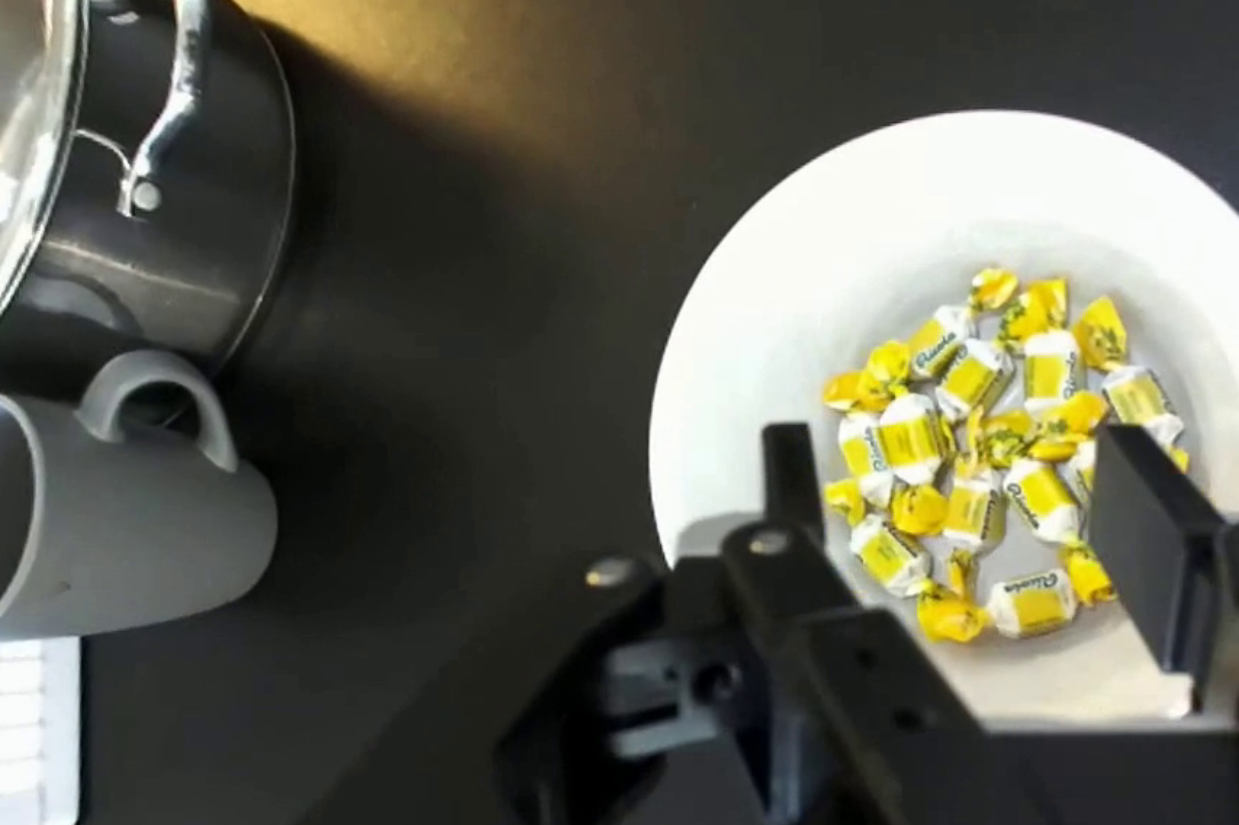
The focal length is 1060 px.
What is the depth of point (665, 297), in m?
0.39
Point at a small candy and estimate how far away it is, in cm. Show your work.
Location: (895, 557)
Opposite edges: (860, 524), (924, 588)
Apparent size = √((924 - 860)² + (588 - 524)²) = 91 px
Real size ≈ 2.6 cm
Distance = focal length · real size / apparent size = 1060 · 2.6 / 91 = 30.3 cm
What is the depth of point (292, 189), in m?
0.47
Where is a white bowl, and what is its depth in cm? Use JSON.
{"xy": [953, 195], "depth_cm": 28.4}
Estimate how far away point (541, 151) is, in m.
0.43
